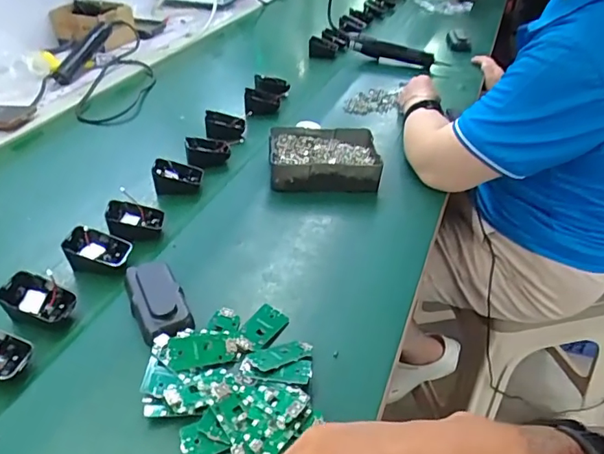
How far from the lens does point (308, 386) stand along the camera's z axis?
0.45m

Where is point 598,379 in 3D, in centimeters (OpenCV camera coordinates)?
(60.2, 30.9, 102.4)

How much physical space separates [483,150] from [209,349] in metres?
0.45

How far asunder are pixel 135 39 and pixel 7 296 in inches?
35.07

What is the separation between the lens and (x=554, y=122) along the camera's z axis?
0.63m

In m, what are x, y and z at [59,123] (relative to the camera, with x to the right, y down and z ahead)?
(-0.438, -0.187, 0.911)

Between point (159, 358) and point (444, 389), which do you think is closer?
point (159, 358)

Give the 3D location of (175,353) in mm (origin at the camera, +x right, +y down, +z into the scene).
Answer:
(-118, 118, 469)

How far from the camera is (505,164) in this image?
0.68 metres

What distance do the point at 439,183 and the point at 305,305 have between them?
326mm

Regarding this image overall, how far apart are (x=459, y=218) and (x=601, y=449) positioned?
69.1cm

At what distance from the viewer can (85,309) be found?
0.55 meters

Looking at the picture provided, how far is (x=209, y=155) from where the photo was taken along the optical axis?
78.1 centimetres

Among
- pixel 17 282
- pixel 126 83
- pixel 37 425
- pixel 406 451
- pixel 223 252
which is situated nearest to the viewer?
pixel 406 451

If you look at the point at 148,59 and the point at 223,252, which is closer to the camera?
the point at 223,252

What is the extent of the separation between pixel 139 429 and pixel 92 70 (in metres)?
0.91

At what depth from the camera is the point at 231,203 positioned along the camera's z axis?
2.332 ft

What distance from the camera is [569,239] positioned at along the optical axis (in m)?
0.77

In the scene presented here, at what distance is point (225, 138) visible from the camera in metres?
0.84

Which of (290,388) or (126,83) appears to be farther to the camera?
(126,83)

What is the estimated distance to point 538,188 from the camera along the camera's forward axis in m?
0.74

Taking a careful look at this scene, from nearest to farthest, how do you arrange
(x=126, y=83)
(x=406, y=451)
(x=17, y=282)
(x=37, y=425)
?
1. (x=406, y=451)
2. (x=37, y=425)
3. (x=17, y=282)
4. (x=126, y=83)

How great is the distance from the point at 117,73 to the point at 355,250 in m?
0.80
